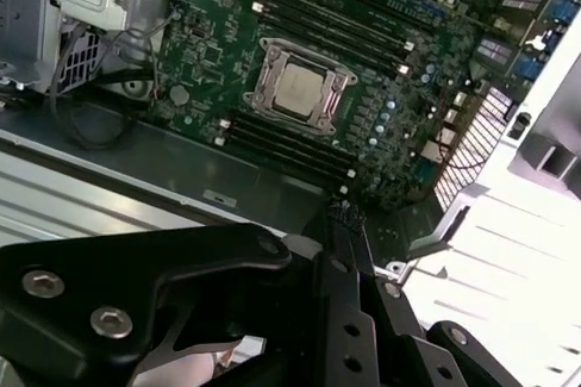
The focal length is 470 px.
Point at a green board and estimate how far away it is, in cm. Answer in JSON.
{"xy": [407, 44], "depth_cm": 44.2}
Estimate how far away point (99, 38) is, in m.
0.47
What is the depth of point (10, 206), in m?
0.60
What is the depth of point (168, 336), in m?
0.10
